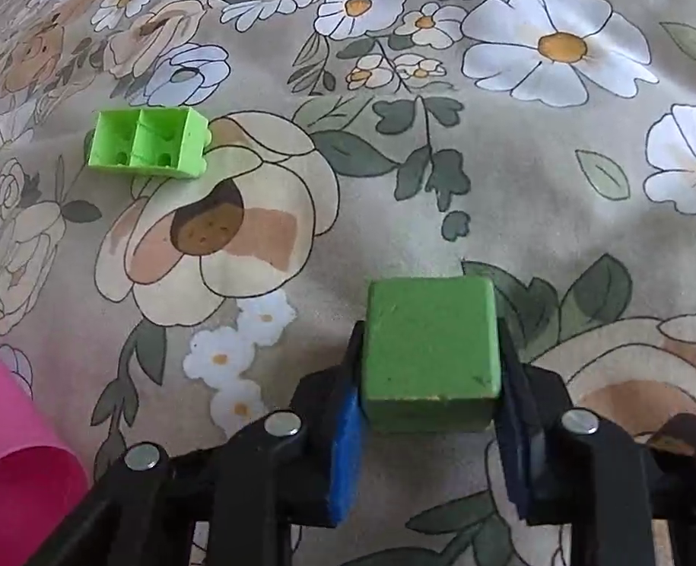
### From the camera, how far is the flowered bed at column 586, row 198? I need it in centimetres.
Approximately 12.2cm.

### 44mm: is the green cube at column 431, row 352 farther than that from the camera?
yep

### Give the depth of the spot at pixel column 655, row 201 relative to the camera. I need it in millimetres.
The depth is 114mm.

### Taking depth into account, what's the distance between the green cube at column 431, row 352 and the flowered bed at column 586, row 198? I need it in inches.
The distance is about 2.8in.

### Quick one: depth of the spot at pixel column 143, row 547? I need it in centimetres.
It's about 5.8cm away.

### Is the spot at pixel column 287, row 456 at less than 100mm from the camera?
yep

